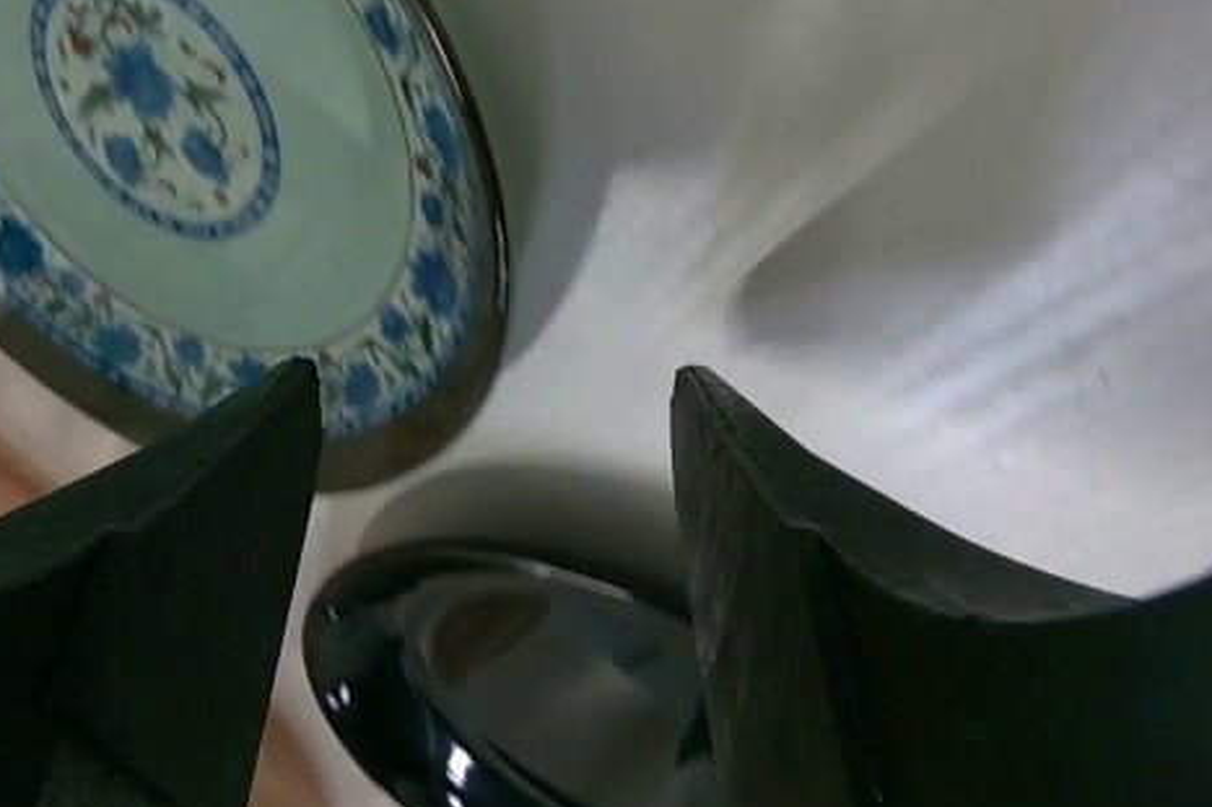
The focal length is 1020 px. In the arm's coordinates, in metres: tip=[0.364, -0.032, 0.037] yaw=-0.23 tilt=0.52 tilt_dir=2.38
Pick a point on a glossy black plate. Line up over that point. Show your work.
Glossy black plate: pixel (509, 678)
Where the gripper would land: (562, 295)
Gap right in the image ≈ -0.011 m
Gap up in the image ≈ -0.112 m
Image right, in the arm's axes = (cos(yaw), sin(yaw)) = (cos(-0.23), sin(-0.23)) = (0.974, -0.228)
Image up, in the arm's axes = (-sin(yaw), cos(yaw)) = (0.228, 0.974)
Move = gap right * image right + gap up * image up = -0.011 * (0.974, -0.228) + (-0.112) * (0.228, 0.974) = (-0.036, -0.107) m
Target = tip + move = (0.364, -0.032) + (-0.036, -0.107) = (0.328, -0.139) m
Distance to move = sqrt((-0.036)^2 + (-0.107)^2) = 0.113 m
Lined up before moving (within 0.02 m)? 0.113 >= 0.02, so no
